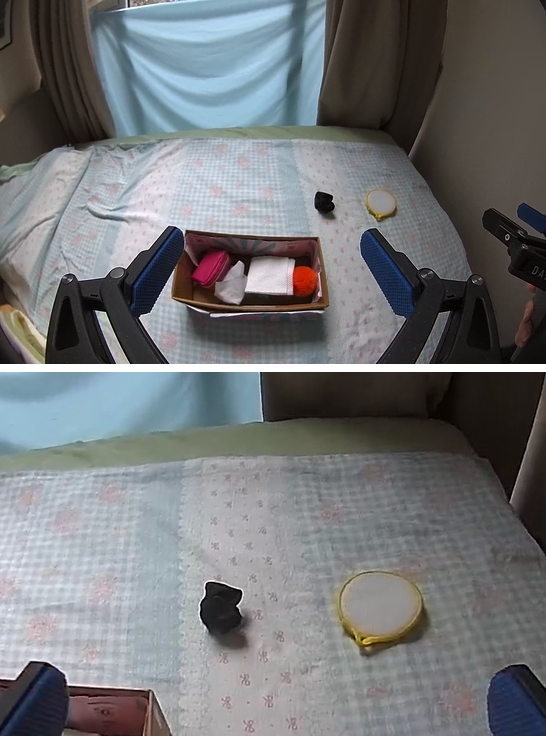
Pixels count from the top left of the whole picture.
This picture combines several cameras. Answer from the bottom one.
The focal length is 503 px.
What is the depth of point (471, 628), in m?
0.61
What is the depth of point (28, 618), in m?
0.65
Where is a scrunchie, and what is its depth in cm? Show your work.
Position in the image: (223, 607)
Endpoints: (221, 582), (221, 635)
Size in the image = 635 − 582 = 53 px
Physical size ≈ 6.9 cm
Distance from the camera = focal length × physical size / size in the image = 503 × 6.9 / 53 = 65.5 cm
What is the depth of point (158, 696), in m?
0.57
